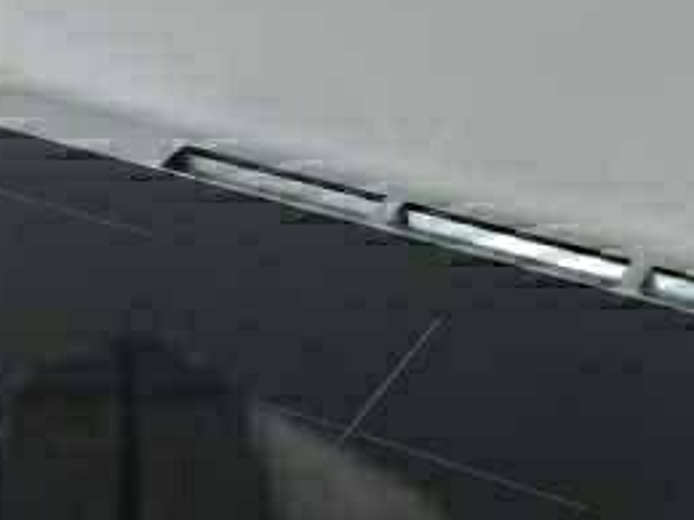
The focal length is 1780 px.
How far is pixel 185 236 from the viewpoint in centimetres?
96.5

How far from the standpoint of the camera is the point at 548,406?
865mm

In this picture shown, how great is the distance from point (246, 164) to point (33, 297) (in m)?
0.190

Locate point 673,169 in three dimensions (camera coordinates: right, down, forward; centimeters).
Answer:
(17.2, -4.8, 97.5)

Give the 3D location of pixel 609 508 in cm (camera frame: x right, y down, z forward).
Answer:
(11.5, 11.0, 80.1)

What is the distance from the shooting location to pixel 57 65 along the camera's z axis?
42.19 inches

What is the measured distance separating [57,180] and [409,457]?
0.301 metres

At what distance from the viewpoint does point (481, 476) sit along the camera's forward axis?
0.812 meters

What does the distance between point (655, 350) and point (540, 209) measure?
12.9cm

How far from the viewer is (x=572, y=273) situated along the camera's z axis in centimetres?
97.8

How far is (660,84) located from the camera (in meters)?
0.955

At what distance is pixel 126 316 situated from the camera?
88.5cm

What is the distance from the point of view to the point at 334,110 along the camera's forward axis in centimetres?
102.5

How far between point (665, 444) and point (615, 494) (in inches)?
2.04

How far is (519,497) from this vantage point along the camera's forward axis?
80.2 cm

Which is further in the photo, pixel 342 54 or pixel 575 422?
pixel 342 54

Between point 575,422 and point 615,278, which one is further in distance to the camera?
point 615,278

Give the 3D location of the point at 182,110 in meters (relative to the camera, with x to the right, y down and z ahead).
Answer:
(-0.097, -0.088, 1.058)

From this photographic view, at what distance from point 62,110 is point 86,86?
0.020 meters

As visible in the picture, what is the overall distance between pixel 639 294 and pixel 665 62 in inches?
4.79
